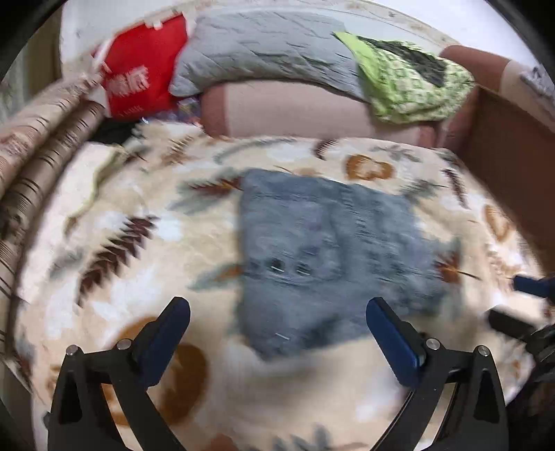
Between the surface at <172, 397> and the blue denim pants at <330, 250>, what's closest to the camera?
surface at <172, 397>
Identify the one closer to the camera: the surface at <285, 269> or the pink bolster at <295, 111>.
surface at <285, 269>
Which one is closer to the lens, the surface at <408, 121> or the surface at <180, 354>, in this image?
surface at <180, 354>
what is distance of the green patterned cloth at <409, 80> to the camera
In centimeters, please. Digits only.
38.1
Work out whether the surface at <313, 265> or the surface at <195, 108> is the more distant one.
surface at <195, 108>
Depth estimate for the surface at <435, 138>, please. In centimeters, please. Digits only.
55.4
